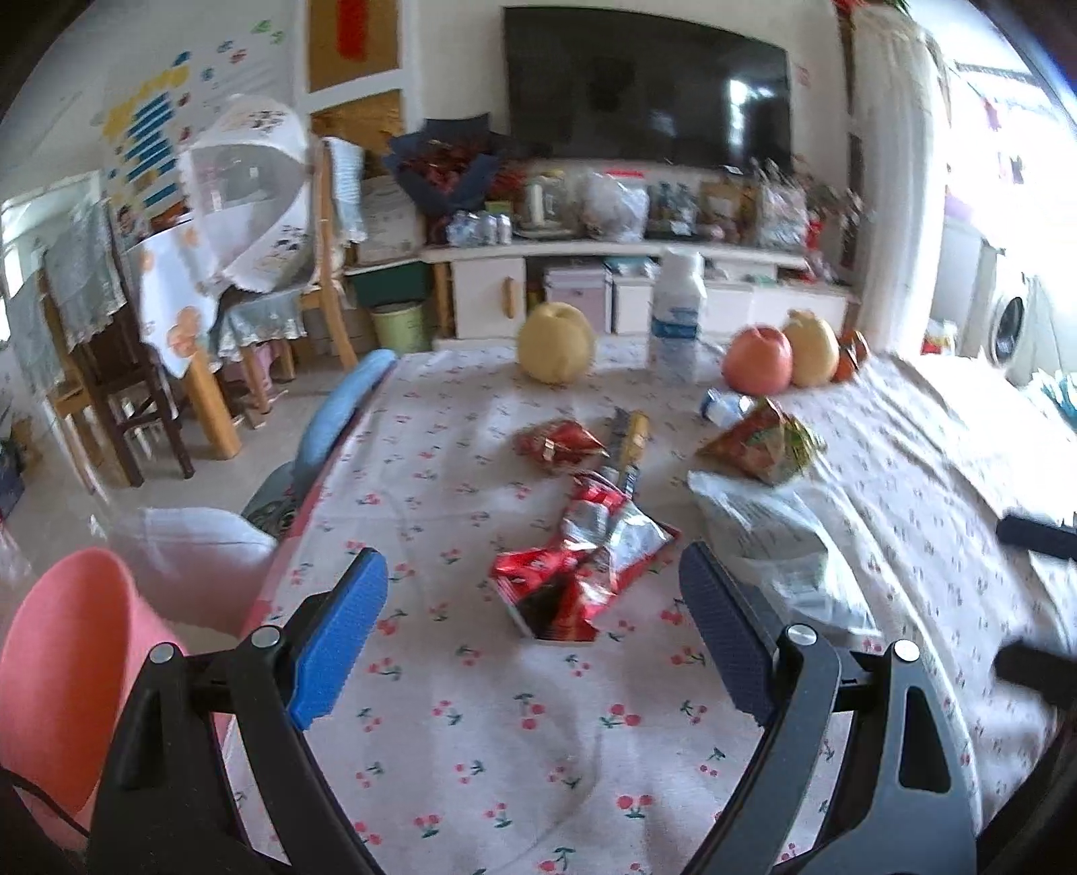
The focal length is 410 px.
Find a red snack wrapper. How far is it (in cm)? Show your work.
Position in the image: (559, 445)
Edge pixels: (551, 420), (566, 469)
Size in the image = √((566 − 551)² + (469 − 420)²) = 51 px
Real size ≈ 3.6 cm
Depth = focal length × real size / size in the image = 410 × 3.6 / 51 = 28.9 cm
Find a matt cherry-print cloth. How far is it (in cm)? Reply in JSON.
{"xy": [472, 748], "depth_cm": 14.3}
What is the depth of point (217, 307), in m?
0.948
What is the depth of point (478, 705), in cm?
16.1
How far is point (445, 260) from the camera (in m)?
1.266
